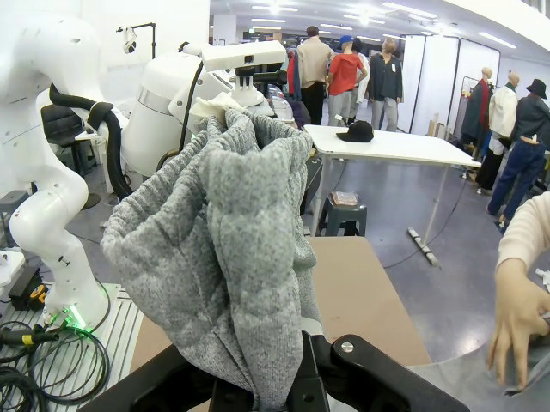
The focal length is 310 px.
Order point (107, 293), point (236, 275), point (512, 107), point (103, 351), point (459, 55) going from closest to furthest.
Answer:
point (236, 275) < point (103, 351) < point (107, 293) < point (512, 107) < point (459, 55)

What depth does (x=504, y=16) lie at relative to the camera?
9.743 feet

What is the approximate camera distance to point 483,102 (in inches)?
125.99

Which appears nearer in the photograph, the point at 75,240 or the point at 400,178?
the point at 75,240

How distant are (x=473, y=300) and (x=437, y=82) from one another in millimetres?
4378

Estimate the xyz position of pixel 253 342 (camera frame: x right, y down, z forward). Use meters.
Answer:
(-0.006, 0.033, 0.076)

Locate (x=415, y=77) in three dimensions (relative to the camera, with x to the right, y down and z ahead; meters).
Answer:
(2.765, -2.711, 5.282)

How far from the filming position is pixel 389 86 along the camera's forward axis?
3.93 m

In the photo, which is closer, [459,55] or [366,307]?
[366,307]

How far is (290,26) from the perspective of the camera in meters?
5.42

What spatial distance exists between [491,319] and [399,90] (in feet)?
11.30

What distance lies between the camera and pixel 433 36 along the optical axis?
457.0 centimetres

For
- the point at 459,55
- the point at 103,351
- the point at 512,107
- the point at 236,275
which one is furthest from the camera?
the point at 459,55

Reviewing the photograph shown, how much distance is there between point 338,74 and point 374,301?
137.52 inches

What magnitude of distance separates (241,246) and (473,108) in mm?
4367

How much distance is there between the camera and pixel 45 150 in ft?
1.81

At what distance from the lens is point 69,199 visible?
612mm

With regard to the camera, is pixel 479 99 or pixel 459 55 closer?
pixel 479 99

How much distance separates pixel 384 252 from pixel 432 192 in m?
1.55

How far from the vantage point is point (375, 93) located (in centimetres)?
404.5

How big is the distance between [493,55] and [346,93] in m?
3.14

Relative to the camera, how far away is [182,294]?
0.08m

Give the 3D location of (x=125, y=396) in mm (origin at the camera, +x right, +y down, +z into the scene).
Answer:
(-43, 52, 72)
